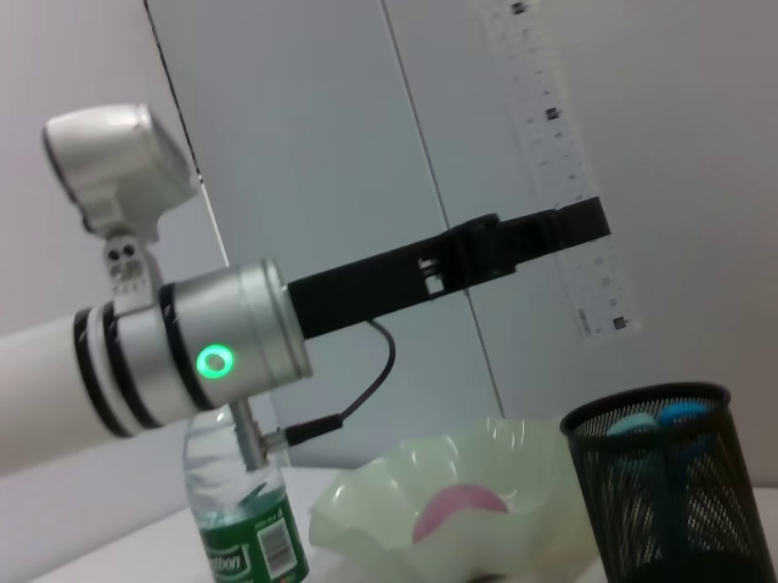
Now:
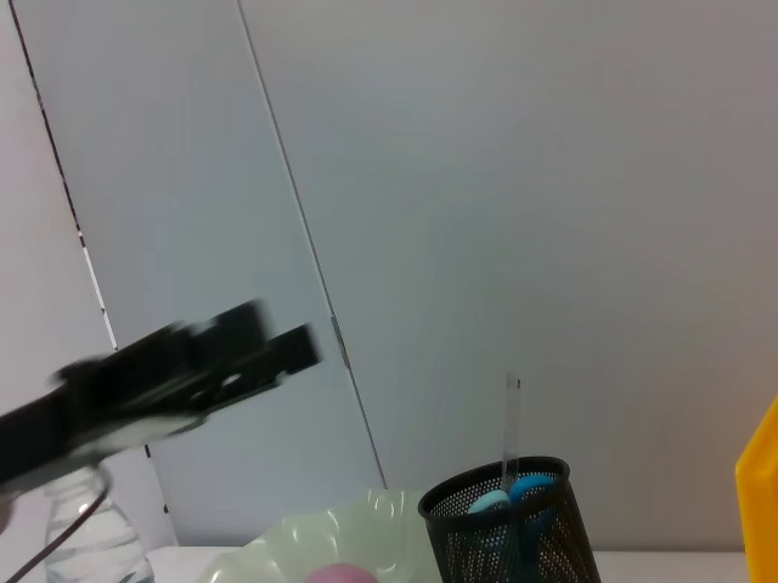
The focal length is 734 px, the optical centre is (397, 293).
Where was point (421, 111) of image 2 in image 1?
[556, 18]
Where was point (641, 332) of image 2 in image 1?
out of view
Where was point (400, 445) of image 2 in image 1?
[520, 374]
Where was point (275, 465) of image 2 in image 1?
[390, 393]
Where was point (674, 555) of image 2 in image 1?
out of view
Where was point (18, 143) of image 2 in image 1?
[141, 75]
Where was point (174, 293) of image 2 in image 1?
[291, 222]
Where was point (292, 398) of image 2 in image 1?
[408, 327]
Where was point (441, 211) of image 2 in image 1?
[575, 128]
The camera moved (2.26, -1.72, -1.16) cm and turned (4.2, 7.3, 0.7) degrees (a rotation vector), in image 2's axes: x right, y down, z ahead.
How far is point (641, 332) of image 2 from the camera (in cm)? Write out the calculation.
Match in image 1: out of view, so can't triangulate
Depth by eye ~ 46.7 cm
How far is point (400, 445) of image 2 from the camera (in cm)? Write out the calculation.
Match in image 1: (520, 374)
Lens distortion: small
Corrected for the turn = (520, 374) rotated by (-4.2, -7.3, -0.7) degrees = (427, 427)
Parallax in x = 427 - 400 = 27 px
Pixels from centre = 427 - 397 = 30 px
Depth = (focal length * move right - pixels from centre * move ahead) / parallax = (734 * 2.26 - 30 * (-1.16)) / 27 = (1658.84 - (-34.8)) / 27 = 1693.64 / 27 = 62.7 cm
